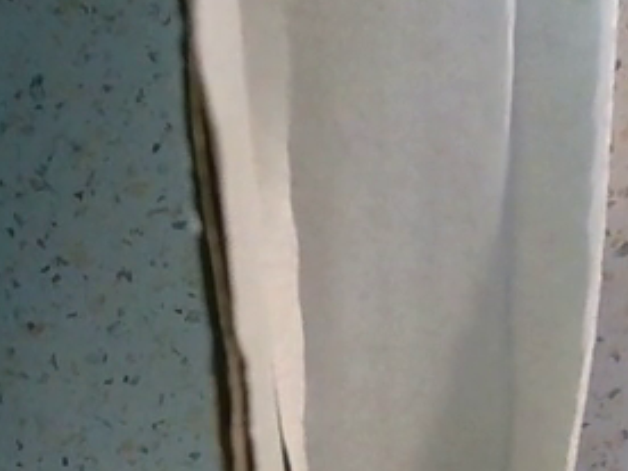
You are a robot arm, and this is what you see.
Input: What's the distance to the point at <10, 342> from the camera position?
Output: 211mm, roughly.
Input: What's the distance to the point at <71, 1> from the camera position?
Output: 199mm, roughly.
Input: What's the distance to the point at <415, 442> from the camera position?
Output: 67mm, roughly.
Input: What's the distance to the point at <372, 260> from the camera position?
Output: 64mm, roughly.
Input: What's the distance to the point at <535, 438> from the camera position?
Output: 67mm, roughly.
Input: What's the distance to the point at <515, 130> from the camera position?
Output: 64mm, roughly.
